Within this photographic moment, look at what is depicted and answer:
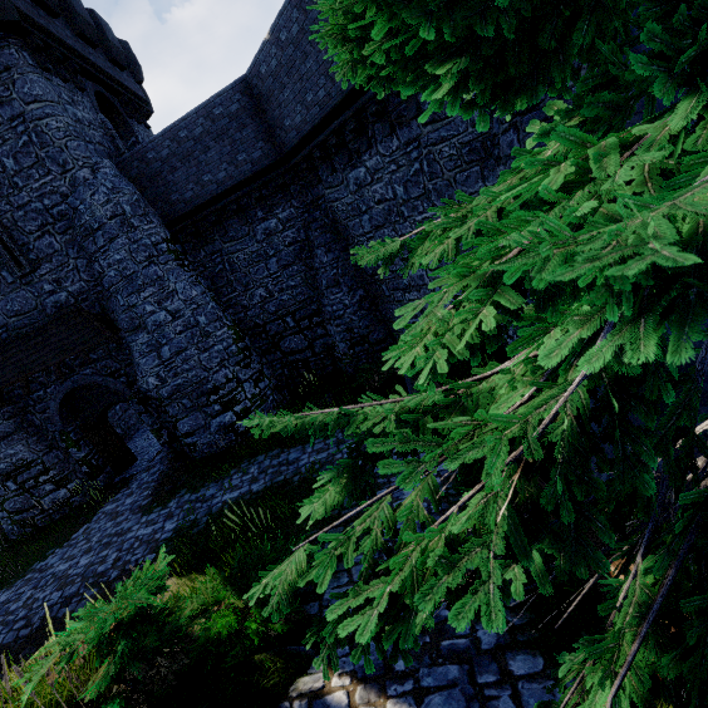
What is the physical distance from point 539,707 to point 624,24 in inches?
158

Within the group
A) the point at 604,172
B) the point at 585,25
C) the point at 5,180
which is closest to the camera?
the point at 604,172

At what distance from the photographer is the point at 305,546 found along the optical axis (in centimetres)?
197

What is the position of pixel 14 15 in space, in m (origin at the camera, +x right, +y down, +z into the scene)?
(-9.57, -9.51, 11.57)

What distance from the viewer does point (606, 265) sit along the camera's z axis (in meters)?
0.78

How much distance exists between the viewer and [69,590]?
1027cm

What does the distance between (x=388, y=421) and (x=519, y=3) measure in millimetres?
2234

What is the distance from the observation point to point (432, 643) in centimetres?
409

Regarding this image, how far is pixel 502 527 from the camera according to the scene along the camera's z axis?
1.65m

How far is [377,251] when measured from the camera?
12.2 feet

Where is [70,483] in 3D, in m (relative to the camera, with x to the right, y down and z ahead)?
(-11.10, 5.11, 15.52)

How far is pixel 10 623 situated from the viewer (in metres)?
10.0

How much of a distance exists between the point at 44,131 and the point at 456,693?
16.9m

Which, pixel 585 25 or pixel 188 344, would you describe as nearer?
pixel 585 25

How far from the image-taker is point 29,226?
1320 centimetres

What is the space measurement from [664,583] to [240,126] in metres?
15.5

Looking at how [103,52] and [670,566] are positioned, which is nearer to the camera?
[670,566]

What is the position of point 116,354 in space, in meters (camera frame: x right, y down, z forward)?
(-8.74, 0.04, 14.70)

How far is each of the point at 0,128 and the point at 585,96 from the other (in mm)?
16418

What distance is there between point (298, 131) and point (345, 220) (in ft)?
9.76

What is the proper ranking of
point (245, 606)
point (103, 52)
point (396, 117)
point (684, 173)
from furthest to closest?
point (103, 52), point (396, 117), point (245, 606), point (684, 173)

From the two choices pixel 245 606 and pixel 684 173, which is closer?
pixel 684 173

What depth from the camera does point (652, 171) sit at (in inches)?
60.6
